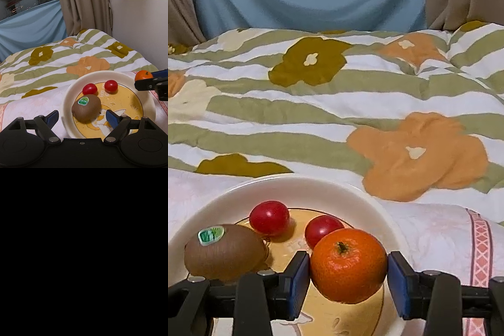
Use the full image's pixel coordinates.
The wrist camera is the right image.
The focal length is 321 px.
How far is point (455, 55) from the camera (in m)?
0.924
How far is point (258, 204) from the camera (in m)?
0.267
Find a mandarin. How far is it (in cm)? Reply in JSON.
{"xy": [347, 264], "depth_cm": 12.7}
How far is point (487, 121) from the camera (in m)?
0.616
